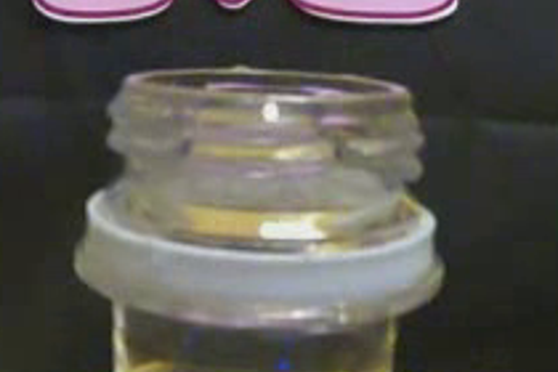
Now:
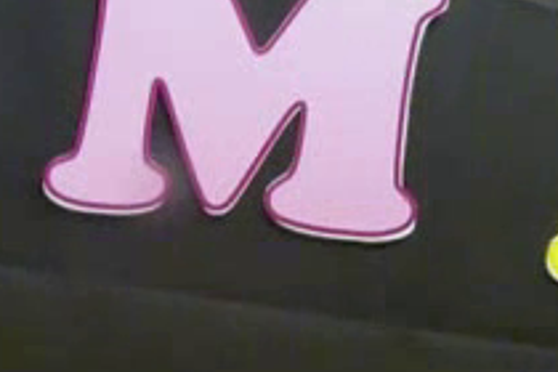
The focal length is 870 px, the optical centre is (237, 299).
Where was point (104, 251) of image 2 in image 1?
[110, 67]
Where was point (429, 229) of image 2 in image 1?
[473, 6]
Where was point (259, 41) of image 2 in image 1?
out of view
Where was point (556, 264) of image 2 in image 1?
out of view
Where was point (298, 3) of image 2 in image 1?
out of view
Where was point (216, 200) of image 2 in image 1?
out of view
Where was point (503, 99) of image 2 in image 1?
out of view
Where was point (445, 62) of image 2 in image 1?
out of view
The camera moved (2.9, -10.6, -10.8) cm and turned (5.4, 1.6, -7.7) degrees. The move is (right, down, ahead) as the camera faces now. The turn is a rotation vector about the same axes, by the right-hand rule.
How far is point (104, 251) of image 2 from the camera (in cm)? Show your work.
Match in image 1: (110, 67)
Lens distortion: too large to triangulate
Depth ≈ 77.0 cm
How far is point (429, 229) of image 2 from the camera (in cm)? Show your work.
Match in image 1: (473, 6)
Lens distortion: too large to triangulate
Depth ≈ 81.1 cm
